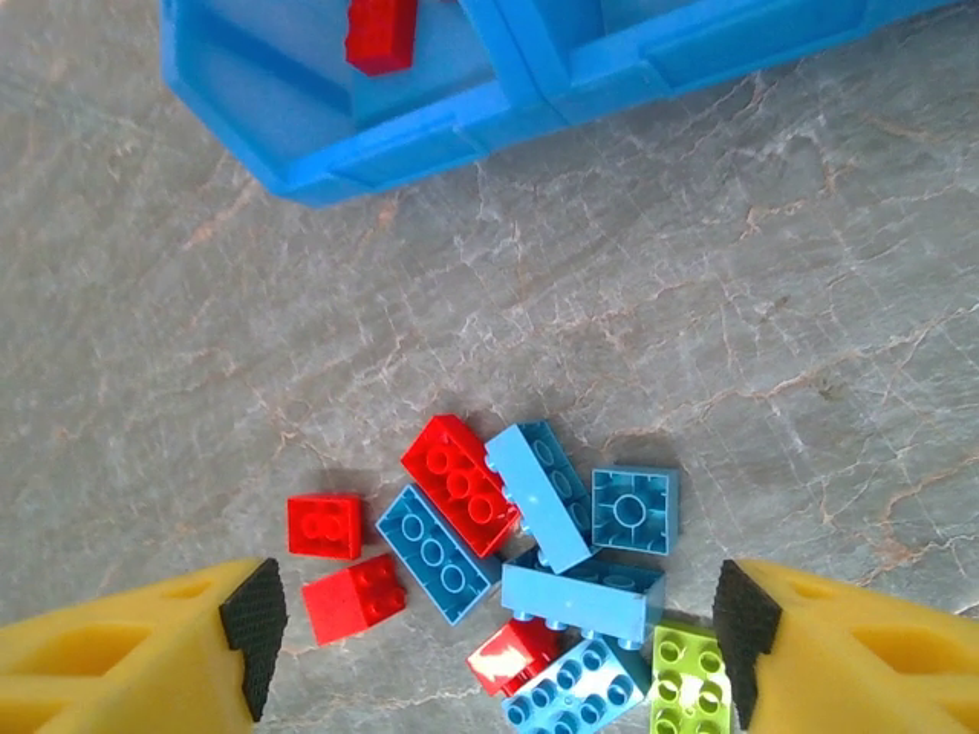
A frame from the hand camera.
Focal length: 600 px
### What lateral and vertical jog brings the TCP onto the line toward the yellow-green lego at pixel (692,687), in mm?
80 millimeters to the right, 153 millimeters down.

### how far do I still have to push forward to be even with the light blue brick at pixel (453,577)
(in mm)
Approximately 146 millimeters.

### Tell me the distance from the camera to the yellow-green lego at pixel (692,687). (in mm)
Approximately 242 millimeters.

